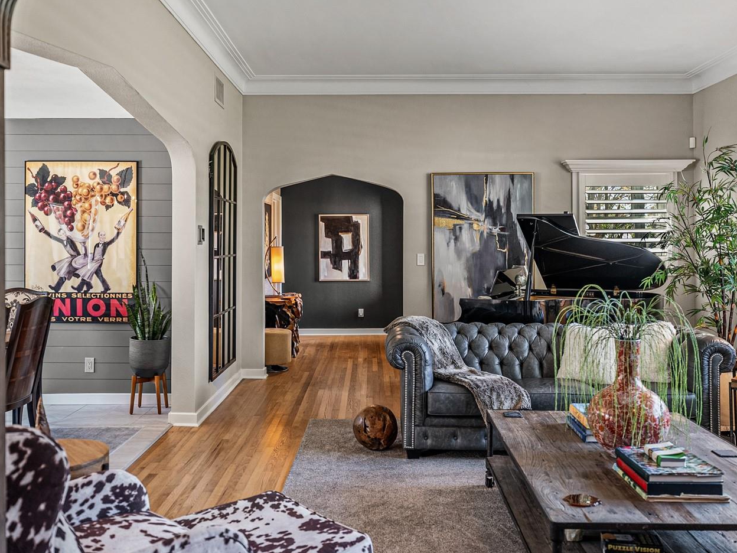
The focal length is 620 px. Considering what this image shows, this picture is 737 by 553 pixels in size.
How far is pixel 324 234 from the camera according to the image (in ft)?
31.1

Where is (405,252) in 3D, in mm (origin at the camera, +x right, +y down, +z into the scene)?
(380, -250, 6454)

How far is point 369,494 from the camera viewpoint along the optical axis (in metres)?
3.32

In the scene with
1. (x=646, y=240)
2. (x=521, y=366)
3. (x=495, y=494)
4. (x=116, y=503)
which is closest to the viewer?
(x=116, y=503)

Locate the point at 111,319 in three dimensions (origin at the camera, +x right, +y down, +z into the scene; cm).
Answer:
(-226, 38, 541)

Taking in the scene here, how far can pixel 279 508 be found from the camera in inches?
82.2

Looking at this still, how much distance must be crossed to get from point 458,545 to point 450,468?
1.01m

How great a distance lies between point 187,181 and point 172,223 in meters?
0.37

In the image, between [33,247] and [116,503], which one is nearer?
[116,503]

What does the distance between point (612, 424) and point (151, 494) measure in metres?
2.34

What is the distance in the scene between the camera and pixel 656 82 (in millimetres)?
6285

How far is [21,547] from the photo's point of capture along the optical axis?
125 centimetres

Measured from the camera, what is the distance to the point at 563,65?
5844 mm

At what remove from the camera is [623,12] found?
4.52 metres

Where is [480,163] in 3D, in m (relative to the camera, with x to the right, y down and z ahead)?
(1.14, -1.15, 6.37)

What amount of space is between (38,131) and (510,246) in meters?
4.53

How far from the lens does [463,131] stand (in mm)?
6335

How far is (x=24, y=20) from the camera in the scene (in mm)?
2330

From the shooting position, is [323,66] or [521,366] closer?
[521,366]

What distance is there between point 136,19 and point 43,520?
3.05m

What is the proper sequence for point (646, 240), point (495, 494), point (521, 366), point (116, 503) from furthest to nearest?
point (646, 240)
point (521, 366)
point (495, 494)
point (116, 503)

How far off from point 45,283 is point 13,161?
3.60 ft

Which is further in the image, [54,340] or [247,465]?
[54,340]
